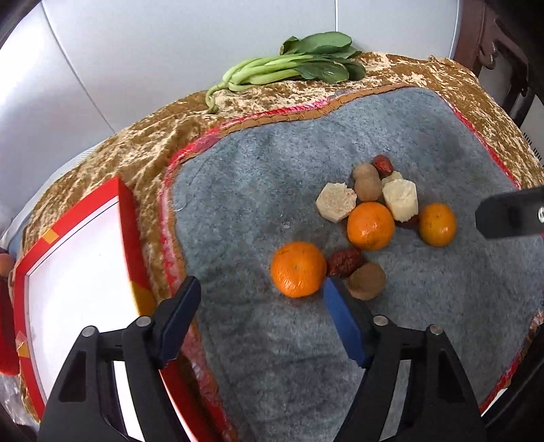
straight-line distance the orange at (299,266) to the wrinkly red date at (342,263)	0.033 meters
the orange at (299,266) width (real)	0.036 meters
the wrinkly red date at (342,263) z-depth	0.131 meters
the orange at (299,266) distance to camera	0.122 meters
